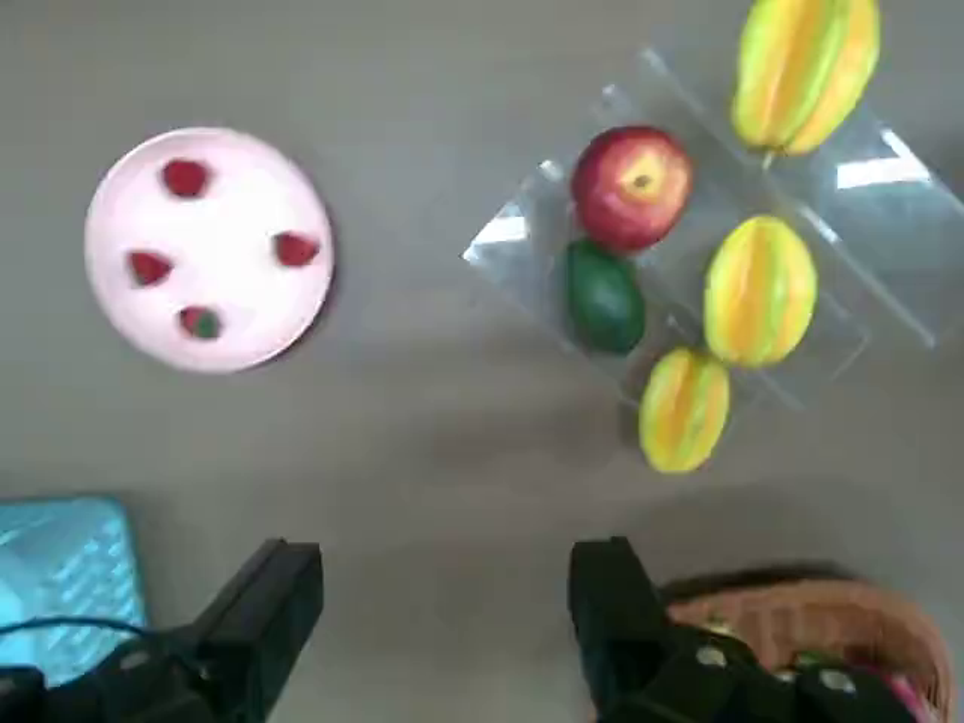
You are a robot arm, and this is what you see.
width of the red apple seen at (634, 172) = 7.1 cm.
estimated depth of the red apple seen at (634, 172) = 35.9 cm.
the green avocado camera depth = 44.8 cm.
